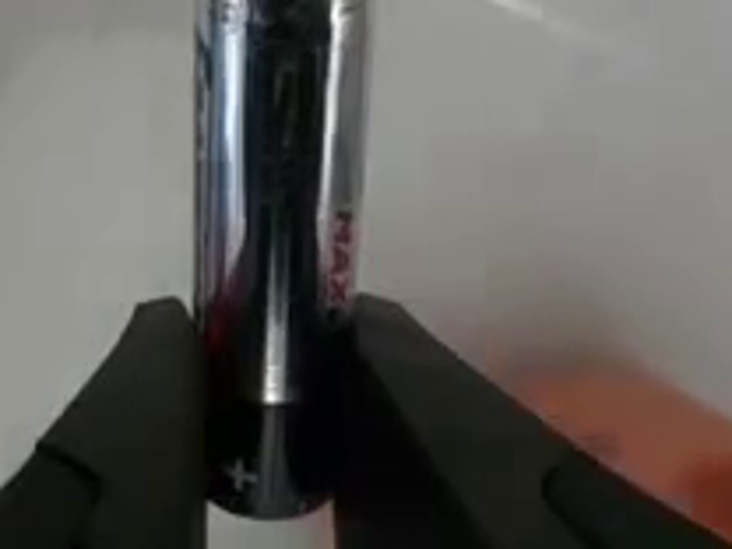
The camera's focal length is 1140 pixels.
Prompt: Measure the spot at pixel (51, 174) to the silver cylindrical battery seen at (286, 202), straight line. Roughly is fine.
Response: It's about 7 in.

Prompt: Give me the depth of the spot at pixel (554, 272). Roughly is fine.
Response: Its depth is about 11 in.

Prompt: The spot at pixel (51, 174) — depth? Roughly is fine.
Response: Depth: 9 in.

Prompt: Distance of the silver cylindrical battery seen at (286, 202) from the lens? Roughly is fine.
Response: Looks like 3 in.

Prompt: How far is the spot at pixel (5, 216) from me, looking through this camera? Roughly is fine.
Response: The spot at pixel (5, 216) sits about 10 in away.

